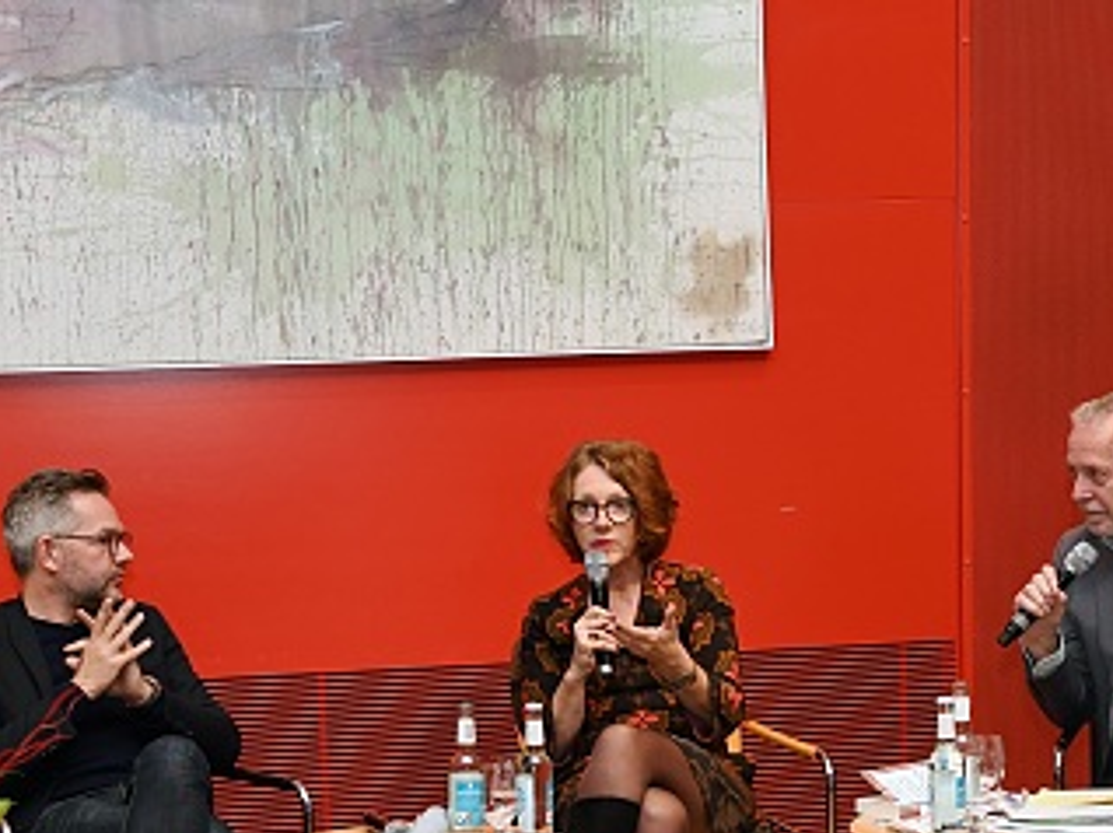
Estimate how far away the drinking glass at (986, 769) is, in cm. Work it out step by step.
Edge pixels: (984, 732), (991, 802)
Real size: about 14.2 cm
Size in the image = sqrt((991 - 984)^2 + (802 - 732)^2) = 70 px
Focal length: about 2750 px
Distance = focal length * real size / size in the image = 2750 * 14.2 / 70 = 557.9 cm
